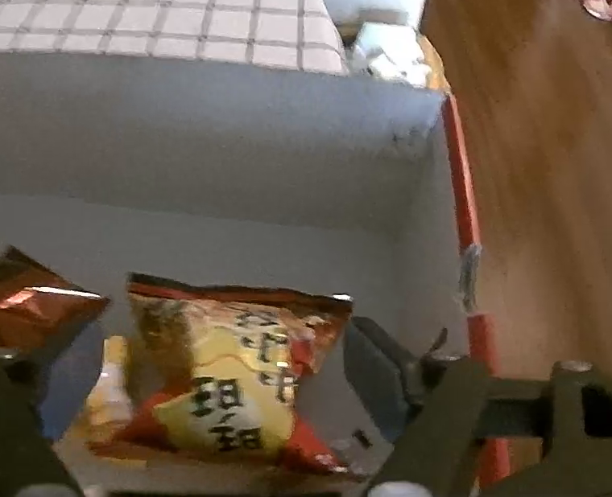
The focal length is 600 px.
**Question:** Report the depth value at the spot at [535, 16]. No need to be exact.
**Answer:** About 2.0 meters

**Question:** From the camera, how far is the spot at [443, 149]? No need to be exact.
**Answer:** About 0.3 meters

**Question:** Find the depth of the spot at [511, 100]. No need to be exact.
**Answer:** About 1.7 meters

**Question:** hey which is further back, the spot at [537, 154] or the spot at [225, 456]
**Answer:** The spot at [537, 154]

**Question:** I'm trying to tell which is farther from the camera, the spot at [533, 154] or the spot at [284, 302].
**Answer:** The spot at [533, 154]

**Question:** Please determine how far apart the spot at [511, 100] and the spot at [225, 456] are. No need to be exact.
**Answer:** About 1.7 meters

**Question:** Can you estimate how far the spot at [284, 302] is from the spot at [443, 149]? No need to be exact.
**Answer:** About 0.1 meters

